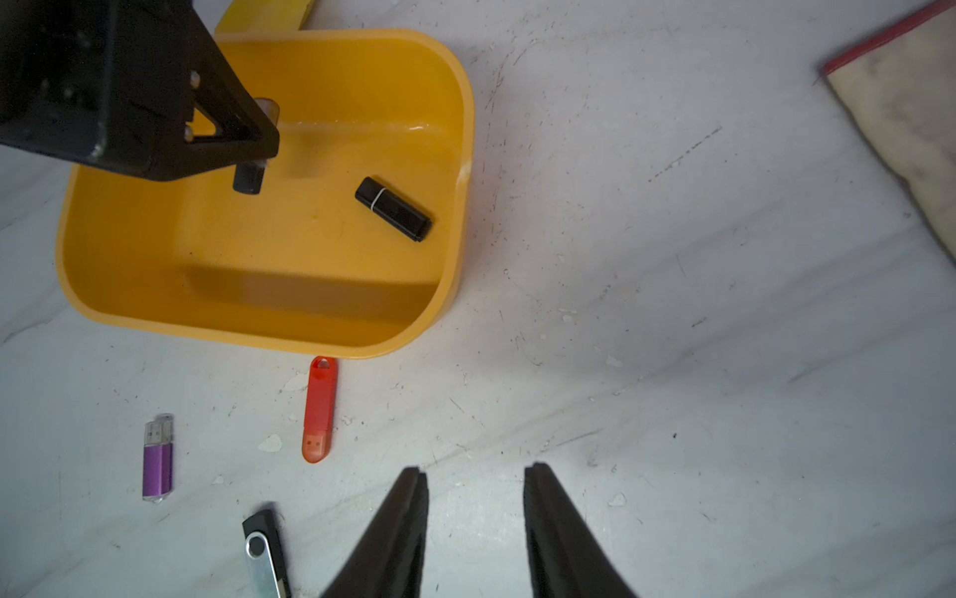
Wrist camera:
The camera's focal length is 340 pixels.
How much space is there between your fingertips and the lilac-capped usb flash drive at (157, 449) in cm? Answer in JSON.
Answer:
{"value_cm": 27.4}
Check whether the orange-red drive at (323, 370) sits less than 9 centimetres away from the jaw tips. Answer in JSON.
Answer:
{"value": false}
